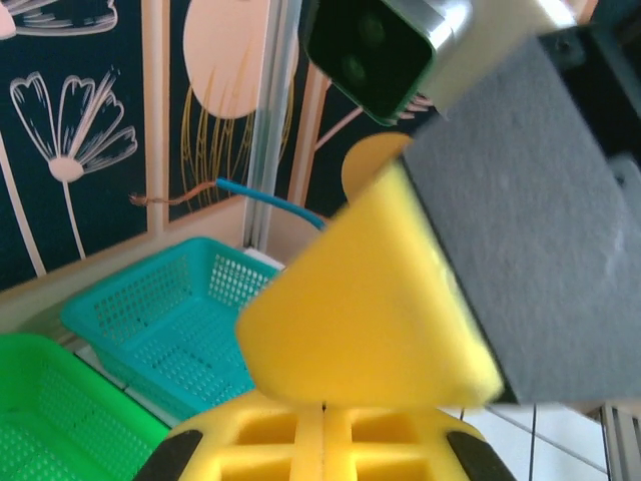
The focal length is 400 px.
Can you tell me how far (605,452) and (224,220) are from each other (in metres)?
0.742

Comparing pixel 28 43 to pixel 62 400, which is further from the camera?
pixel 62 400

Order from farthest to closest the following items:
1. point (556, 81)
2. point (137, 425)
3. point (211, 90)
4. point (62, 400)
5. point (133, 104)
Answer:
point (211, 90)
point (133, 104)
point (62, 400)
point (137, 425)
point (556, 81)

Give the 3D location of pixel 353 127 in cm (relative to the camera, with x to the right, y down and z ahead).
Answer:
(6.2, -20.7, 71.2)

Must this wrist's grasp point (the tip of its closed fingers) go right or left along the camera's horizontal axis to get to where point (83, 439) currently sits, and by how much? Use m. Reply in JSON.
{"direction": "left", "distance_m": 0.252}

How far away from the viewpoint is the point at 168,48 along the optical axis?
530 mm

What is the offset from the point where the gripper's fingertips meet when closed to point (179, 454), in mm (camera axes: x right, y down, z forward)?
(-22, -3, -35)

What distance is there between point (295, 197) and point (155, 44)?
15.45 inches

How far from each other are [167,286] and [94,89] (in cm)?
29.5

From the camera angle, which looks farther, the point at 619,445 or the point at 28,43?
the point at 619,445

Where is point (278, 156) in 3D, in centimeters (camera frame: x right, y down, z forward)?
(-8.0, -17.4, 80.3)

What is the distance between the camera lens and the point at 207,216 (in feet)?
2.466

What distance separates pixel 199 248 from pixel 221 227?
159mm

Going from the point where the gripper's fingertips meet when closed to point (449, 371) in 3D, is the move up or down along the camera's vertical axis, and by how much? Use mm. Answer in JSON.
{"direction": "up", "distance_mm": 18}

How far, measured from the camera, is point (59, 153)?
460mm

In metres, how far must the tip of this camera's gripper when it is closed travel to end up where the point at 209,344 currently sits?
0.548

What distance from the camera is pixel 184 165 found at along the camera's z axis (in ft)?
2.118

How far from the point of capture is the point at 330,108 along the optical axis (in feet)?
2.357

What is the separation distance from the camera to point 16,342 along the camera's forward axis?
430 mm

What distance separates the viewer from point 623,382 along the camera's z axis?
5.0cm

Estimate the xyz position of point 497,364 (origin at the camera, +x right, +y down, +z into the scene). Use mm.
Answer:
(22, 15, 49)

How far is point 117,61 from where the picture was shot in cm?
47.6

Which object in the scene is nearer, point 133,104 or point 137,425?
point 137,425

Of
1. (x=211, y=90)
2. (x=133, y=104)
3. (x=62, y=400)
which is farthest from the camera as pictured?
(x=211, y=90)

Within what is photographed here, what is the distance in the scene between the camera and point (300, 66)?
713mm

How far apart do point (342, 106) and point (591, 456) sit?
66.7 centimetres

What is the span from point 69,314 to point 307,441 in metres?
0.505
